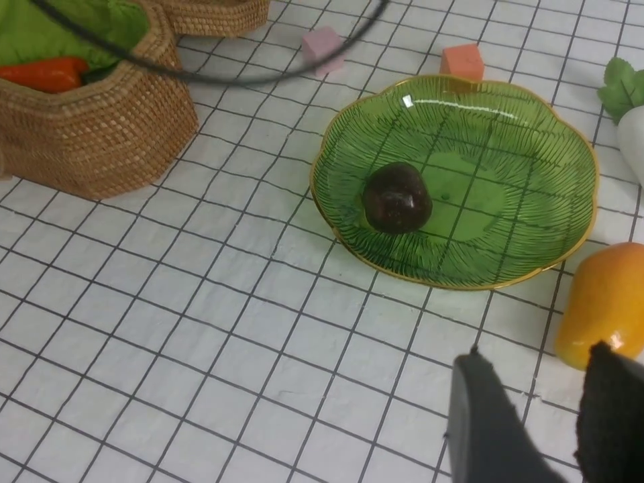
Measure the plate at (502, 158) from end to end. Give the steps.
Physical size ≈ 24.9 cm
Endpoints: (311, 167), (596, 198)
Size in pixels = √((596 - 311)² + (198 - 167)²) = 287 px
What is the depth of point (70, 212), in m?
0.610
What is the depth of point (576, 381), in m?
0.468
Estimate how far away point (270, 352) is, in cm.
50.5
